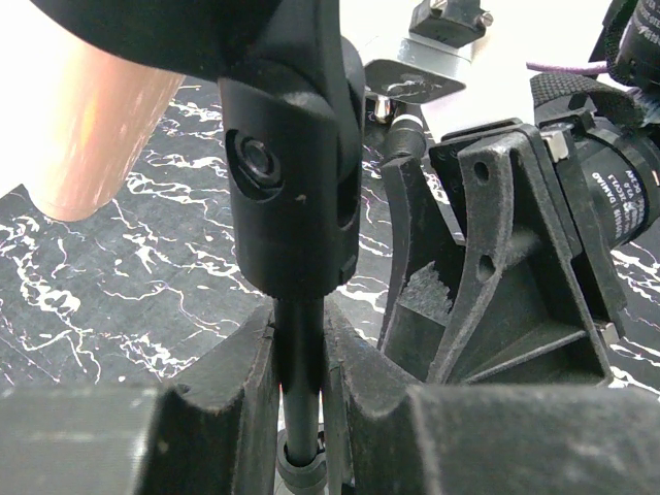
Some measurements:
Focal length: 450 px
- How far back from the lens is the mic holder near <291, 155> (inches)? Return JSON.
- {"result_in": 2.9}
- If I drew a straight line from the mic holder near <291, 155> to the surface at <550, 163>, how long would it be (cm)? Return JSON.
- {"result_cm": 11.0}
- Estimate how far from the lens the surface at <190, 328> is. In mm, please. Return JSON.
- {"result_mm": 375}
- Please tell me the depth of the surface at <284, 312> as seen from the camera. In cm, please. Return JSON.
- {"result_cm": 10.0}
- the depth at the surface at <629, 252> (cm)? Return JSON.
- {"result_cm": 42.1}
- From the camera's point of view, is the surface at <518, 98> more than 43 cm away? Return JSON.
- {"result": false}
